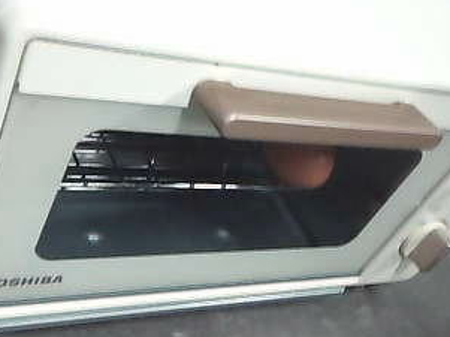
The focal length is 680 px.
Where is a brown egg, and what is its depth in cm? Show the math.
Location: (304, 167)
Edges: (269, 166), (332, 166)
Apparent span = 332 − 269 = 63 px
Physical span ≈ 3.7 cm
Distance from the camera = focal length × physical span / apparent span = 680 × 3.7 / 63 = 39.9 cm
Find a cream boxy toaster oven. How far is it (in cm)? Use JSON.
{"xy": [174, 89], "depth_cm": 27.8}
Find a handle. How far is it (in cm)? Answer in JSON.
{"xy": [247, 114], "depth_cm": 27.5}
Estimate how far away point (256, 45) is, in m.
0.293
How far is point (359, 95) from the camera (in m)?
0.328
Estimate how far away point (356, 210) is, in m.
0.429
